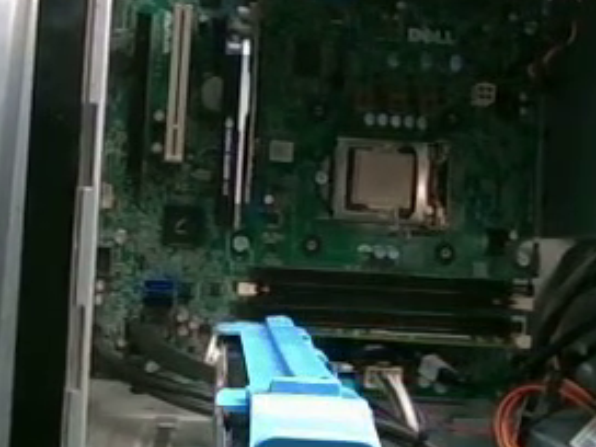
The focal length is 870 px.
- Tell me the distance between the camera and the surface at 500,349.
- 0.487 m
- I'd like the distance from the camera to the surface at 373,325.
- 0.466 m
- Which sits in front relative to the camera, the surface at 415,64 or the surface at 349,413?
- The surface at 349,413
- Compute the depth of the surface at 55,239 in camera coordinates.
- 0.314 m
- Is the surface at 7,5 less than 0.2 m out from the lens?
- No
